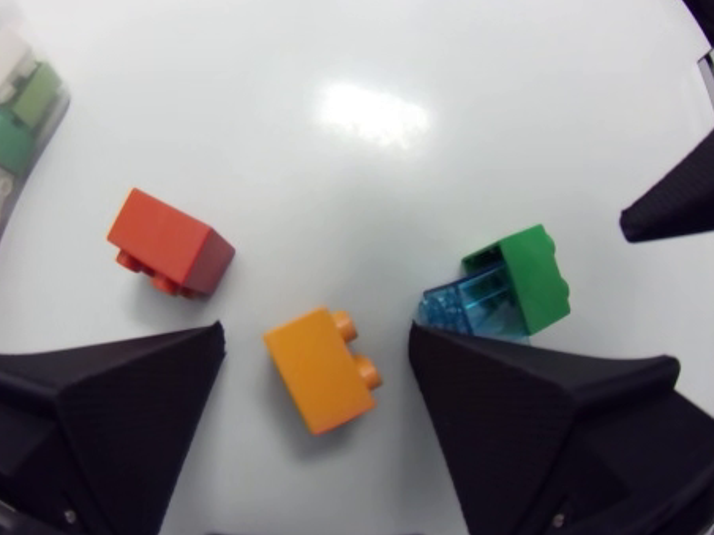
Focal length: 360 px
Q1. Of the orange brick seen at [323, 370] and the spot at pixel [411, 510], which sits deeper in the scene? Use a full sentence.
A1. Of the orange brick seen at [323, 370] and the spot at pixel [411, 510], the camera is farther from the spot at pixel [411, 510].

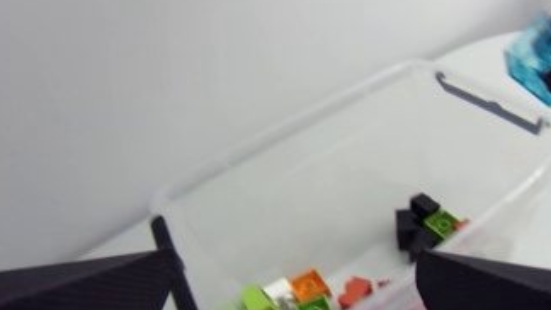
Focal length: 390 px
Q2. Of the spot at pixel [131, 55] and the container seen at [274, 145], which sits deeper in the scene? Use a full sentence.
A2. Of the spot at pixel [131, 55] and the container seen at [274, 145], the camera is farther from the spot at pixel [131, 55].

